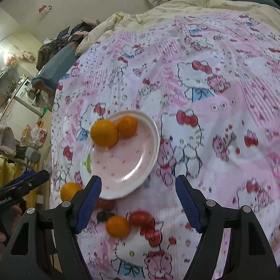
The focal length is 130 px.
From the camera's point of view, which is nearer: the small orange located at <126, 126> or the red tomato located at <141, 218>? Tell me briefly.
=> I'd say the red tomato.
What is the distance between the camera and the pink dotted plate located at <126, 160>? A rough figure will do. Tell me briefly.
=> 27 cm, roughly.
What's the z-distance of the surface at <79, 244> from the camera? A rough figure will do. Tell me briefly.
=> Roughly 20 cm.
